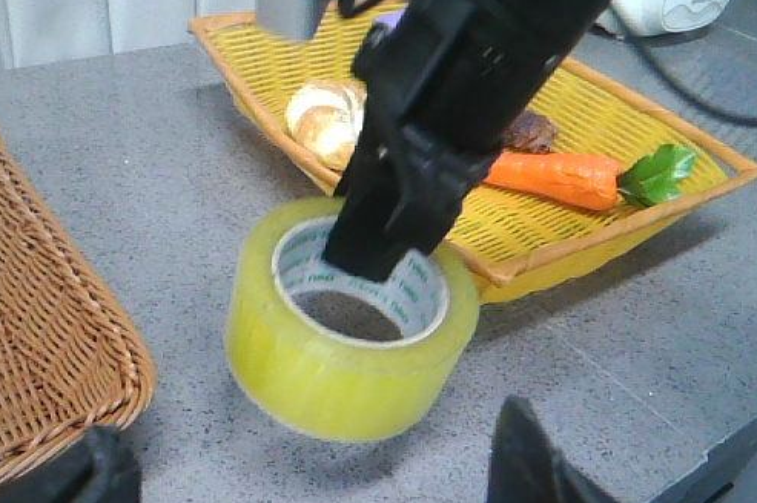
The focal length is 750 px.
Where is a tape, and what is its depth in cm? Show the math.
Pixel: (315, 358)
Endpoints: (235, 279), (449, 372)
Size in the image = √((449 − 235)² + (372 − 279)²) = 233 px
Actual size ≈ 9.8 cm
Distance = focal length × actual size ÷ size in the image = 750 × 9.8 ÷ 233 = 31.5 cm
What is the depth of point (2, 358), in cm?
40.7
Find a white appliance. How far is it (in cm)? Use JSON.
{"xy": [656, 8], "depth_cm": 87.9}
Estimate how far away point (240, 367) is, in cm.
33.0
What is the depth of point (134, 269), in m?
0.50
